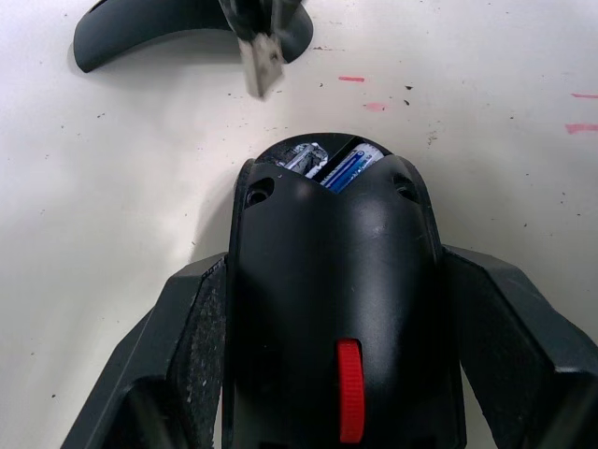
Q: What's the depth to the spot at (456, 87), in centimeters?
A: Estimated at 15.7 centimeters.
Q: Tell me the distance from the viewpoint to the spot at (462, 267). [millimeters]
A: It's roughly 82 millimeters from the lens.
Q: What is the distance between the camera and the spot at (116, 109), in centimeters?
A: 15.6 centimeters.
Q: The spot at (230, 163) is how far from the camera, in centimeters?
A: It's roughly 13.9 centimeters from the lens.
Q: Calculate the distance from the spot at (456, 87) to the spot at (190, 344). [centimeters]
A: 15.1 centimeters or so.
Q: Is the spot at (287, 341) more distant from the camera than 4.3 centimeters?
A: yes
